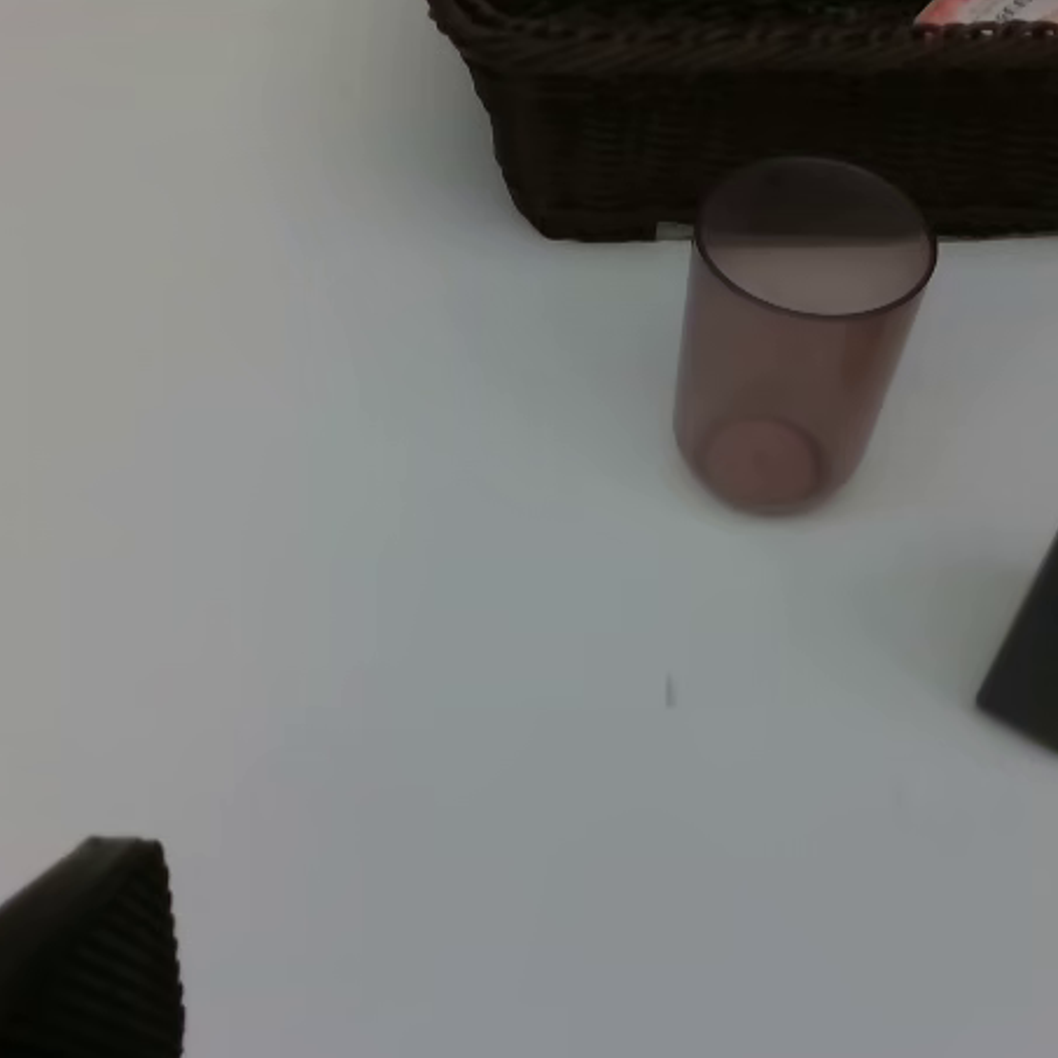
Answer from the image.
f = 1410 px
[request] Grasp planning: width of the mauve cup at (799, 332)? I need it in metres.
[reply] 0.063 m
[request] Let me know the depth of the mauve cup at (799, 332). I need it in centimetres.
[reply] 38.3 cm
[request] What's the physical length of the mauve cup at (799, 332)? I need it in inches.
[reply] 4.4 in
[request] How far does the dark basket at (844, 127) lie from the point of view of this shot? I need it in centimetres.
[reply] 47.5 cm
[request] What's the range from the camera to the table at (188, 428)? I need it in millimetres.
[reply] 467 mm
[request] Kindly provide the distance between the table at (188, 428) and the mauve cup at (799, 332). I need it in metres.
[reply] 0.208 m
